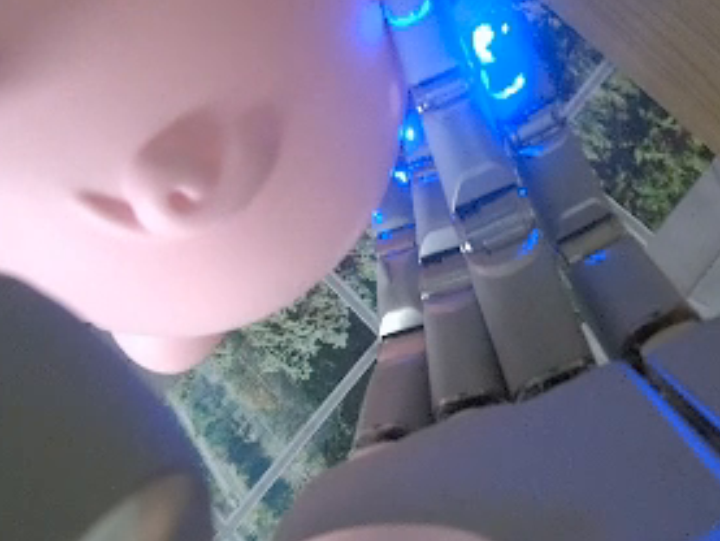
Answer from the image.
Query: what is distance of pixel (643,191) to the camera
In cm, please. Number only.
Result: 44.1
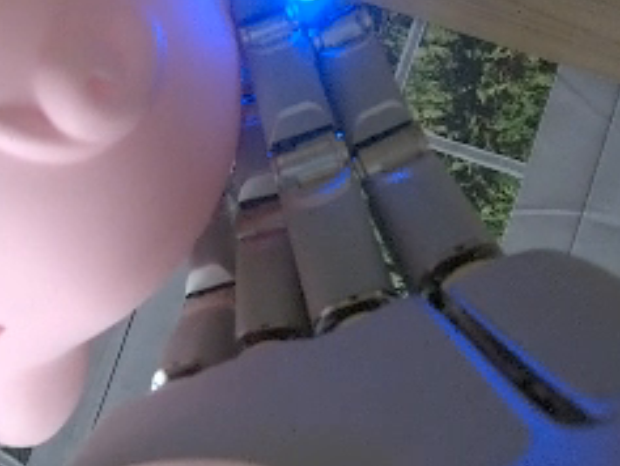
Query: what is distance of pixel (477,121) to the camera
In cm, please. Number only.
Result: 49.1
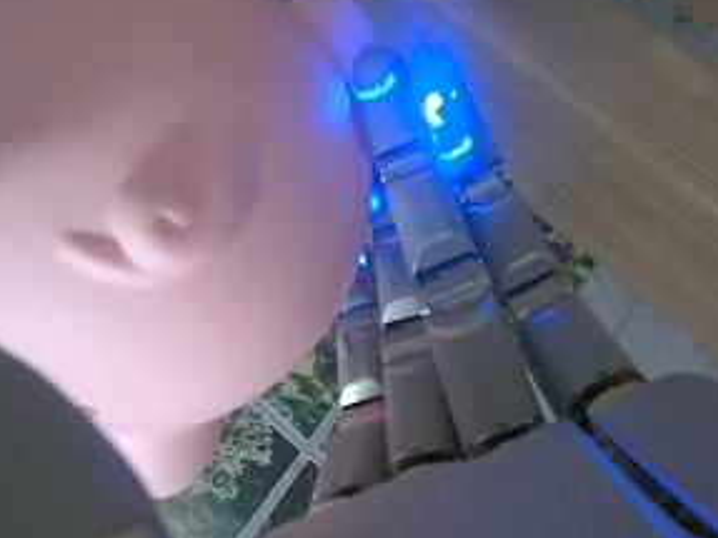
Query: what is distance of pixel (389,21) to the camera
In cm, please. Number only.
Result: 45.6
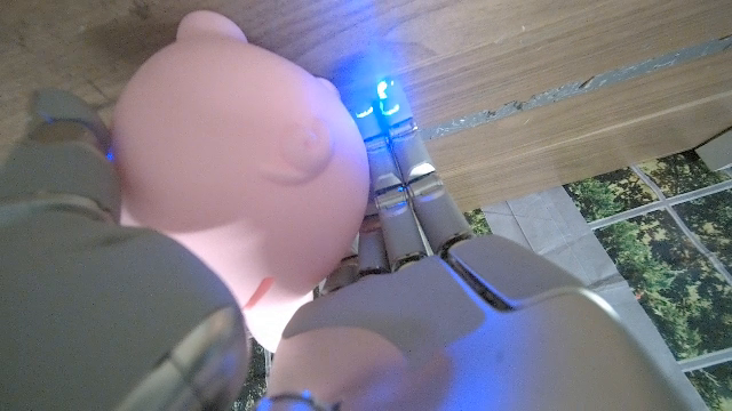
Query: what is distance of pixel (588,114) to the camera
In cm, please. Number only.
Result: 26.5
